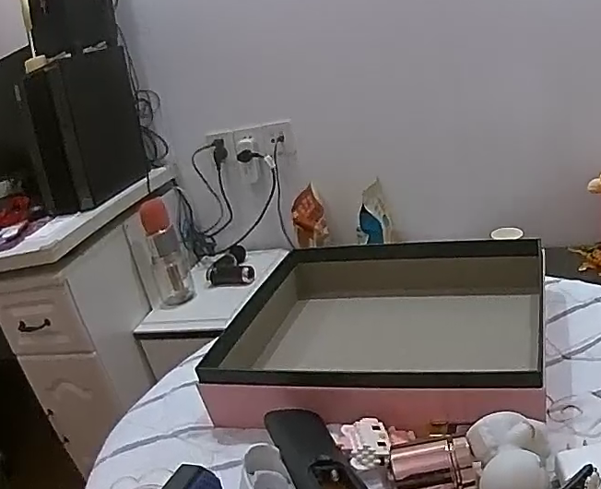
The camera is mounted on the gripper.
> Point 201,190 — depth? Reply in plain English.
Somewhere near 161 centimetres.
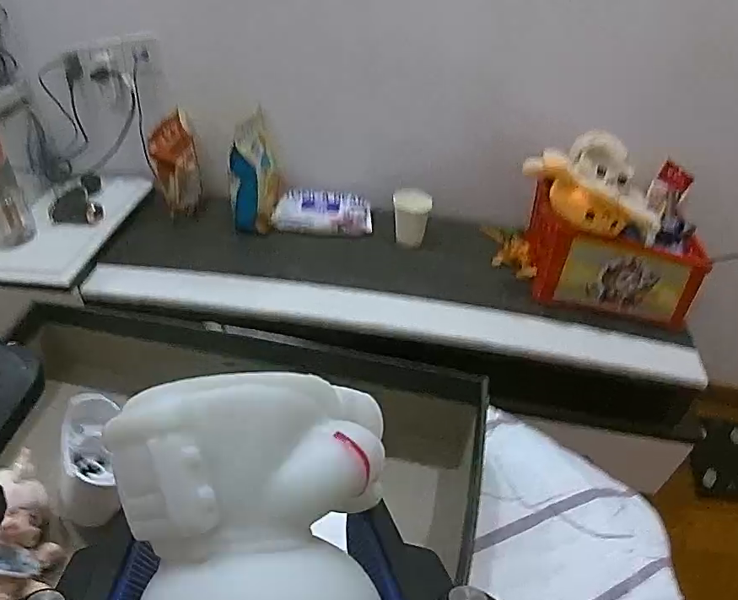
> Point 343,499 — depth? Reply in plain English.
Somewhere near 8 centimetres.
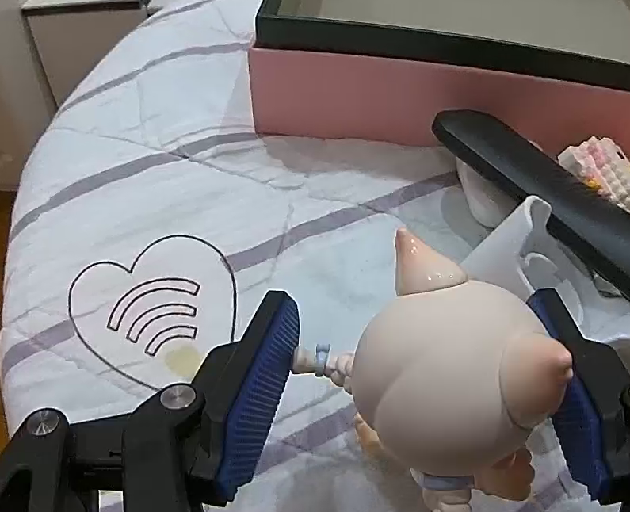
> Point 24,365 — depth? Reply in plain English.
Somewhere near 16 centimetres.
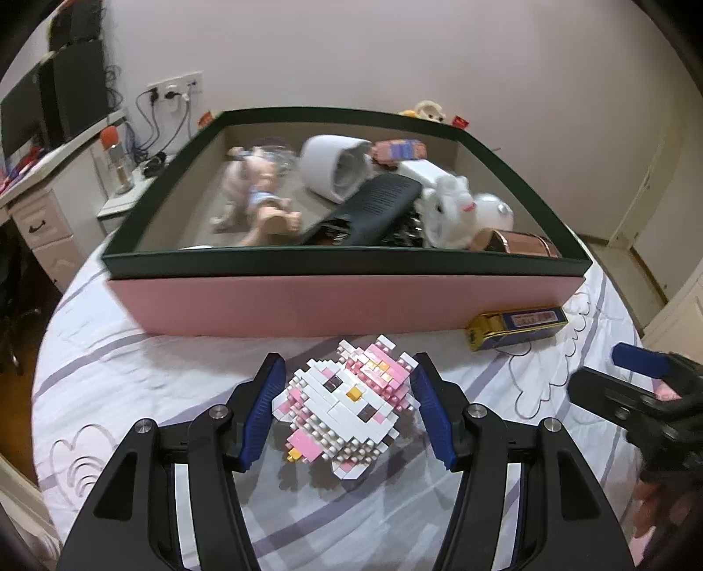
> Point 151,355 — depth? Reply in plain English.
Somewhere near 12 centimetres.
